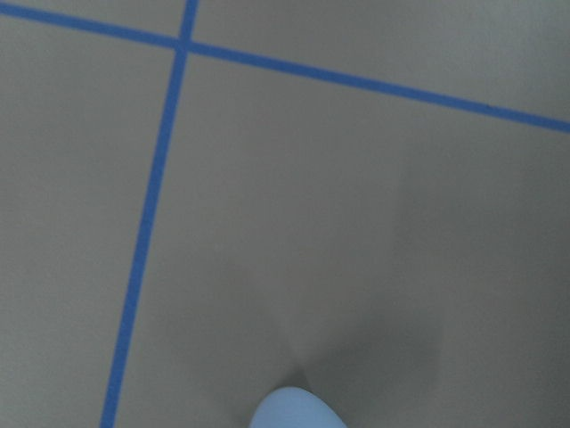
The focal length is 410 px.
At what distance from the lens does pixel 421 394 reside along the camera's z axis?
0.34 metres

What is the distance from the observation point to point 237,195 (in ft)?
1.09

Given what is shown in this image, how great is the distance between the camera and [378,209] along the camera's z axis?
1.134 ft

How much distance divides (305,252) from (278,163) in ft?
0.25

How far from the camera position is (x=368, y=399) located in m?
0.34

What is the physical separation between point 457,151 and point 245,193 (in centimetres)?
18.6

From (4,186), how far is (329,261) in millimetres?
256

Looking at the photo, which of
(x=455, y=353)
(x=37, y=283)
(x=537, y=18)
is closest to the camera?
(x=37, y=283)

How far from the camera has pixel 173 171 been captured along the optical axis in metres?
0.33

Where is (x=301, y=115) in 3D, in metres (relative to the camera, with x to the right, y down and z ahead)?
(0.013, -0.083, 0.341)

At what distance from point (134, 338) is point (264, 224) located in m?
0.13

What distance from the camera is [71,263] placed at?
0.31 meters

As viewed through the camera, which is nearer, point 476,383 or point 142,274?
point 142,274

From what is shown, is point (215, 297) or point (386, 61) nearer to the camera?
point (215, 297)

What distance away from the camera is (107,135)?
0.32m

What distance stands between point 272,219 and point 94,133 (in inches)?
6.00

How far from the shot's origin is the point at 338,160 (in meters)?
0.34

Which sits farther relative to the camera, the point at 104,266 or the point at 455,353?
the point at 455,353

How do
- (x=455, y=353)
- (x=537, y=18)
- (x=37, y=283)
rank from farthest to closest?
(x=537, y=18)
(x=455, y=353)
(x=37, y=283)

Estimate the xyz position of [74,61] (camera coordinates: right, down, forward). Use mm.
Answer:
(-163, -120, 320)

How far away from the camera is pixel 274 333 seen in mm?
330

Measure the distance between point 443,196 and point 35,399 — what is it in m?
0.36

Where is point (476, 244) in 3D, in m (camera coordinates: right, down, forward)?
(0.163, 0.024, 0.355)
